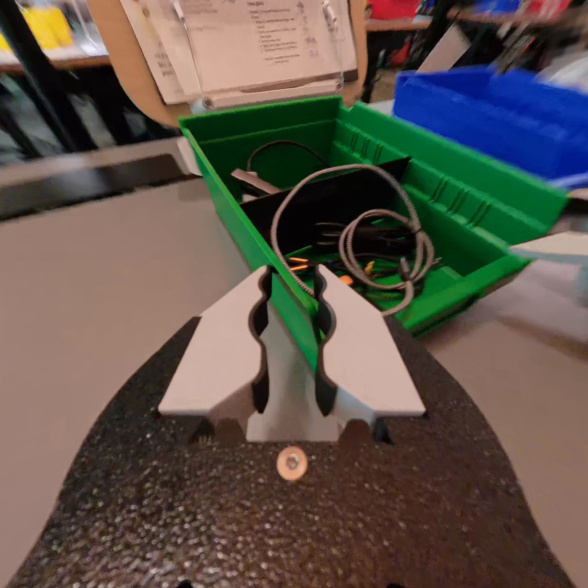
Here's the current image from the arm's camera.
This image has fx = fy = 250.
Query: How much distance separates the camera from the hub @ column 251, row 181 (centimeters)? Reply in plain English.
Result: Maybe 28.1cm.
Query: In three-dimensional space, how far apart are the hub @ column 251, row 181 and the surface at column 124, row 59 (centimeters)? Reply in plain English.
Result: Approximately 16.9cm.
Query: Give the depth of the surface at column 23, row 107 relative to the camera. I need it in centimeters. Reply in plain English.
Result: 244.4cm, roughly.
Query: What's the camera depth reading for the surface at column 247, row 261 (centimeters)? Reply in plain English.
Result: Depth: 26.1cm.
Query: Determine whether the surface at column 368, row 83 is positioned at a distance of less than 300cm from the camera.
Result: yes
Query: Estimate depth: the surface at column 208, row 291. I need it in centimeters. Reply in plain English.
Result: About 24.8cm.
Query: What depth would a depth sensor at the camera report for the surface at column 495, row 166 (centimeters)? Reply in plain English.
Result: The depth is 20.4cm.
Query: Is the surface at column 124, row 59 nearer the camera than the surface at column 363, row 73, or is it the reverse? Reply in plain English.
Result: That's the surface at column 124, row 59.
